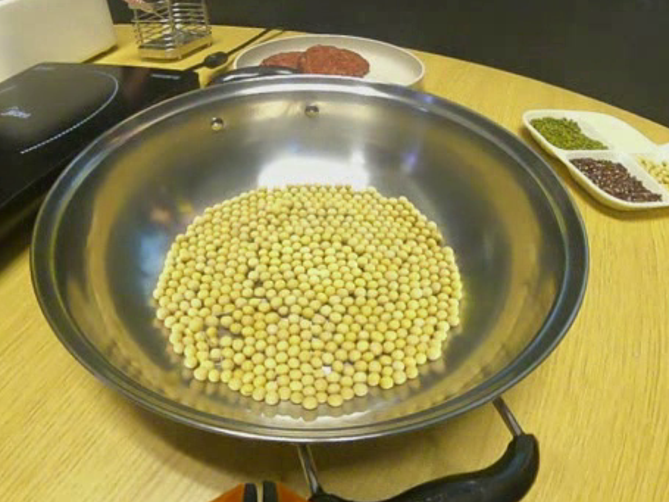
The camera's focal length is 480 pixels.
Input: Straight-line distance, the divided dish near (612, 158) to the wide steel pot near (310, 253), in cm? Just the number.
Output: 33.4
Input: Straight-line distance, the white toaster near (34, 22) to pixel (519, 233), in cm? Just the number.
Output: 60.2
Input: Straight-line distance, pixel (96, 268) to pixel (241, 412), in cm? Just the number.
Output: 10.9
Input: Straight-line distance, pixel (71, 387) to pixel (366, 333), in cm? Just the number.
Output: 15.4
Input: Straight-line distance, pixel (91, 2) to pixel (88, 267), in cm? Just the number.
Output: 55.3
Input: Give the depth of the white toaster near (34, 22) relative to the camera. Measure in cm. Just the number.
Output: 44.5
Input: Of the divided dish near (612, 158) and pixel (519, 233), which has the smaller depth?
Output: pixel (519, 233)
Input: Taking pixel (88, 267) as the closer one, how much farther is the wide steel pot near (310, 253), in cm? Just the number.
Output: 5.7
